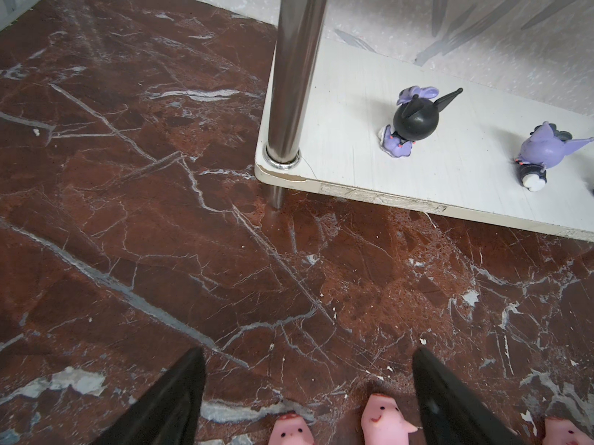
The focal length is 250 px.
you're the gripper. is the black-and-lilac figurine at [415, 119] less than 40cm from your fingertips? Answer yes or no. Yes.
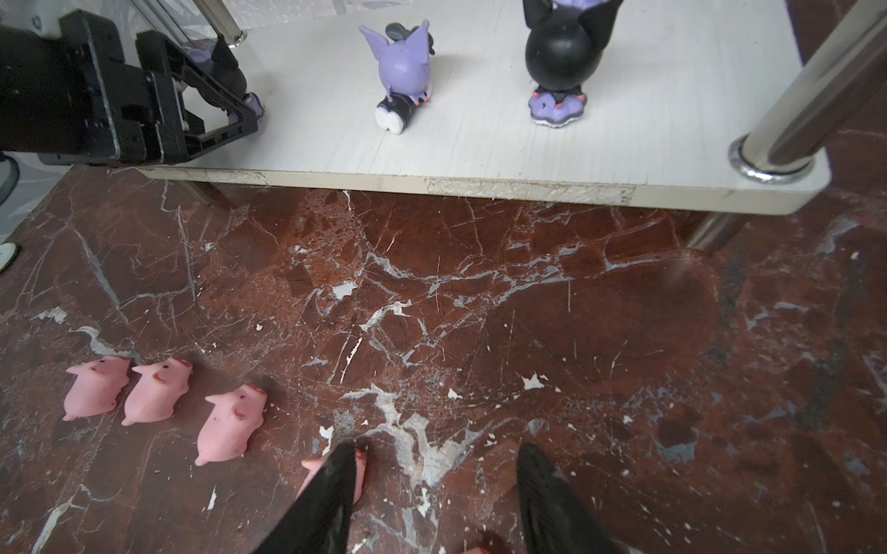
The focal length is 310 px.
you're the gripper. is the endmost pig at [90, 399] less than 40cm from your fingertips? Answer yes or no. Yes.
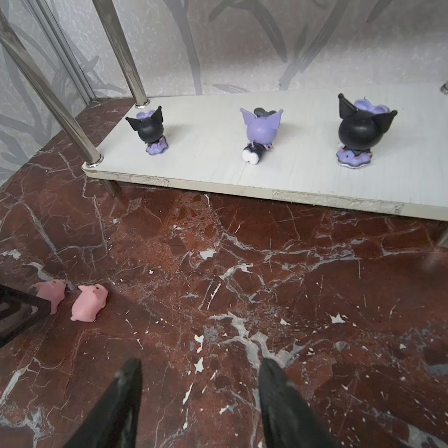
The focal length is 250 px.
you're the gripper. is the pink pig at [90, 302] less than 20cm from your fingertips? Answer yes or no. No.
